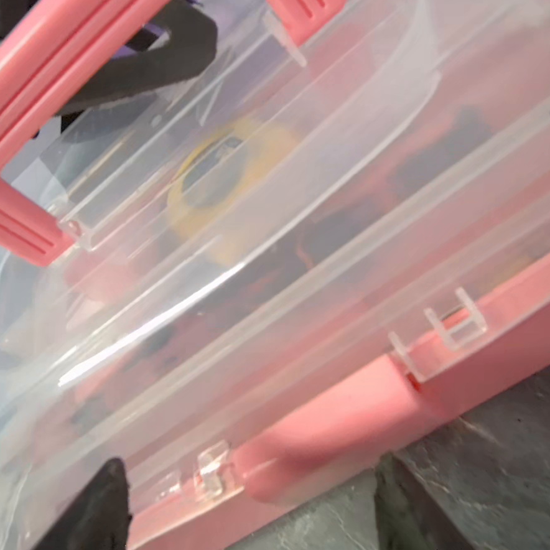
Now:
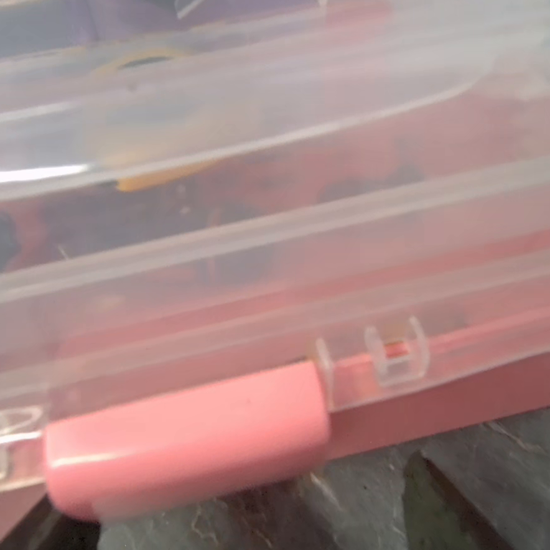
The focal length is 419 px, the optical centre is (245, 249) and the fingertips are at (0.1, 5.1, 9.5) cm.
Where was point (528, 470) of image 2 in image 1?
out of view
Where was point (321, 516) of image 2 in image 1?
[485, 456]
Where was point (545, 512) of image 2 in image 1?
out of view
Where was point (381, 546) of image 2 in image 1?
[549, 467]
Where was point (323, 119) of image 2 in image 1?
[337, 177]
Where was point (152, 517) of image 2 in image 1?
[345, 493]
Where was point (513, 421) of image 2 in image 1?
out of view
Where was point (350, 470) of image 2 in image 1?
[500, 408]
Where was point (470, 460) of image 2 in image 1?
out of view
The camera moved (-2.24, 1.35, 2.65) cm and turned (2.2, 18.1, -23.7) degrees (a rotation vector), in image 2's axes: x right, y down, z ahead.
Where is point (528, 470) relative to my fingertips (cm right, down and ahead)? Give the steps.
Match in image 1: out of view, so can't triangulate
Depth by eye ≈ 13.2 cm
Right of the camera ≈ 8.9 cm
Down from the camera ≈ 6.5 cm
Offset = (right, down, depth) - fingertips = (8.9, 6.5, 13.2) - (0.1, 5.1, 9.5) = (8.8, 1.4, 3.7) cm
Would closing now pinch that exact spot? no
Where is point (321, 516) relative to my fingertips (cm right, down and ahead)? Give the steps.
Match in image 1: (485, 456)
Lens distortion: small, but non-square pixels can throw off triangulation
Depth by eye ≈ 13.1 cm
Right of the camera ≈ 2.4 cm
Down from the camera ≈ 7.8 cm
Offset = (right, down, depth) - fingertips = (2.4, 7.8, 13.1) - (0.1, 5.1, 9.5) = (2.3, 2.7, 3.6) cm
Would closing now pinch that exact spot? no
